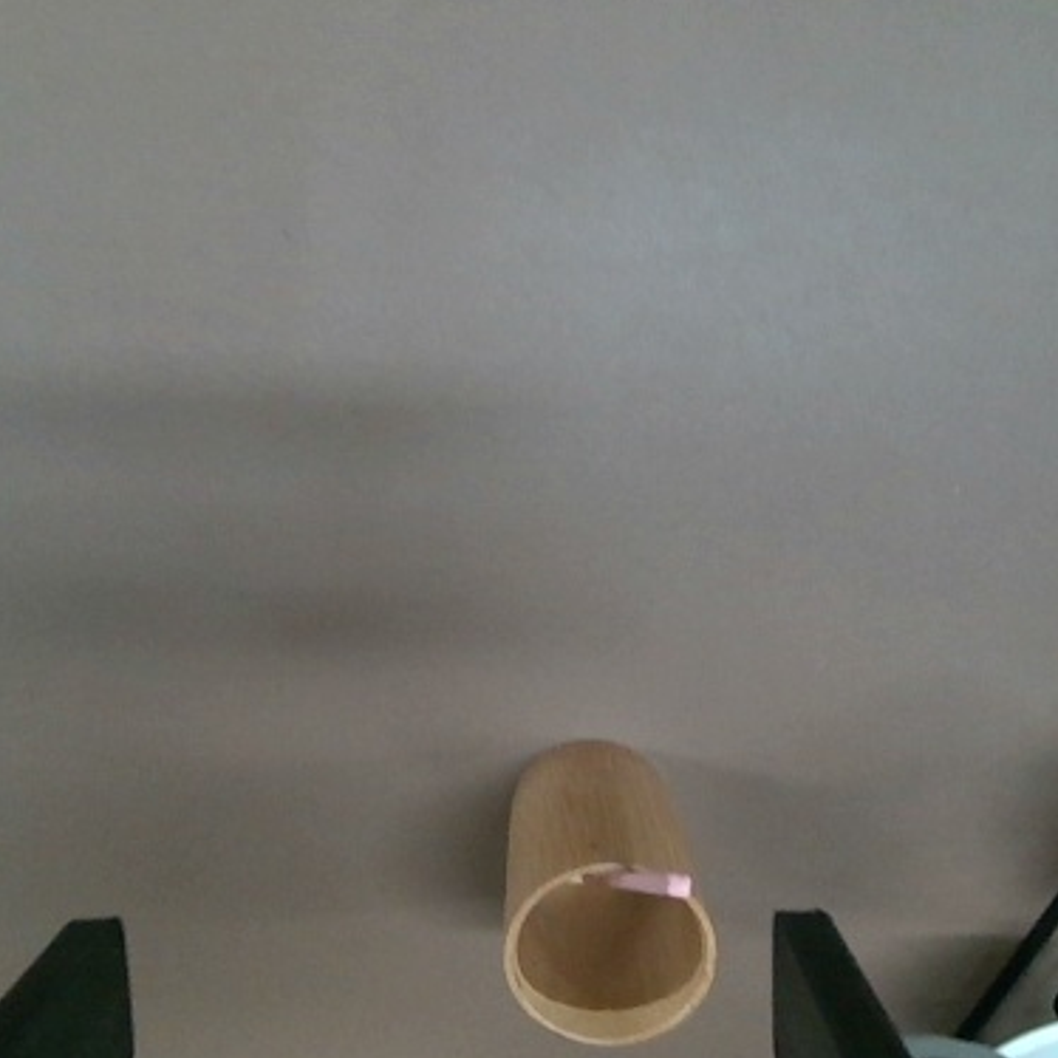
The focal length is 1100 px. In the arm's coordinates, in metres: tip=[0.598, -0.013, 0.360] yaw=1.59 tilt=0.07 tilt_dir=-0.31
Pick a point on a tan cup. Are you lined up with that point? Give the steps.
Tan cup: at (612, 963)
Going straight down, the gripper lands at: (513, 516)
Gap right in the image ≈ 0.043 m
Gap up in the image ≈ -0.186 m
Image right, in the arm's axes = (cos(yaw), sin(yaw)) = (cos(1.59), sin(1.59)) = (-0.019, 1.000)
Image up, in the arm's axes = (-sin(yaw), cos(yaw)) = (-1.000, -0.019)
Move = gap right × image right + gap up × image up = 0.043 × (-0.019, 1.000) + (-0.186) × (-1.000, -0.019) = (0.185, 0.047) m
Target = tip + move = (0.598, -0.013) + (0.185, 0.047) = (0.783, 0.034) m
Length of the move = √(0.185² + 0.047²) = 0.191 m
Lined up (within 0.02 m)? 0.191 ≥ 0.02, so no
